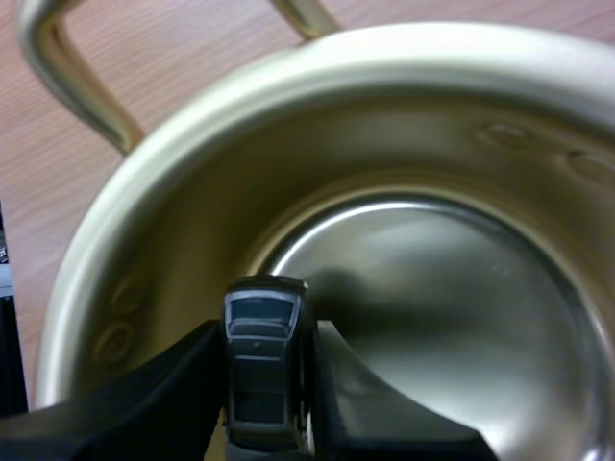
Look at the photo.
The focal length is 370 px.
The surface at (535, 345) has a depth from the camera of 11.5 centimeters.
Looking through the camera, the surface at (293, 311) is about 10.1 centimeters away.
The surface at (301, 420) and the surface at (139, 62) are 17.1 centimeters apart.
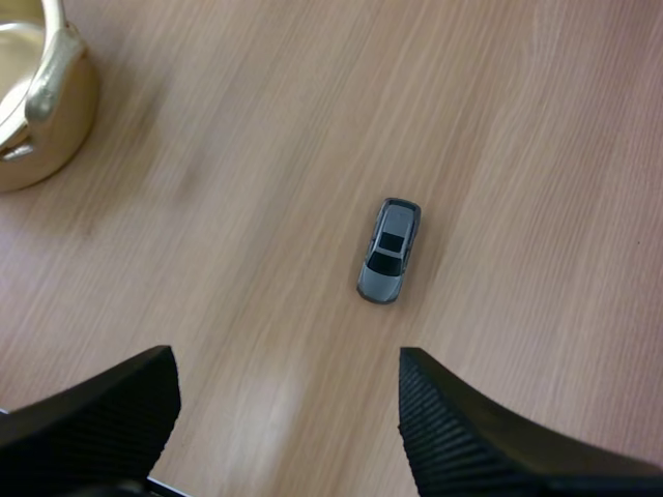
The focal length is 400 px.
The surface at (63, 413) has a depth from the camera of 7.1 centimeters.
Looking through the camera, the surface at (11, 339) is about 25.8 centimeters away.
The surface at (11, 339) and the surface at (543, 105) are 39.1 centimeters apart.
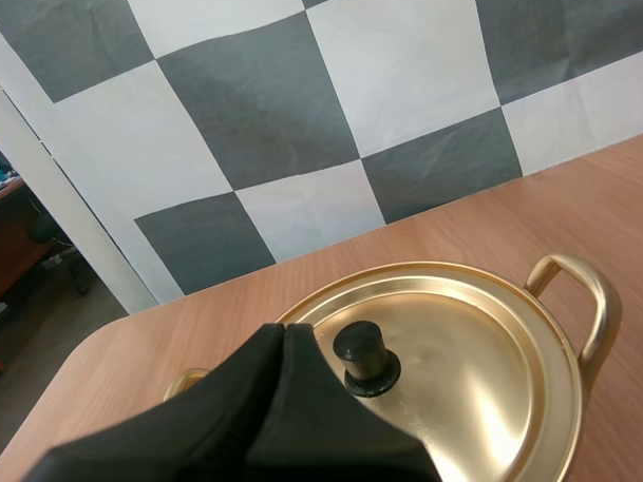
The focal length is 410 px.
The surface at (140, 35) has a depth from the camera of 40.6 centimeters.
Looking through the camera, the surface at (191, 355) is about 39.0 centimeters away.
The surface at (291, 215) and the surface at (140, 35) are 24.2 centimeters apart.
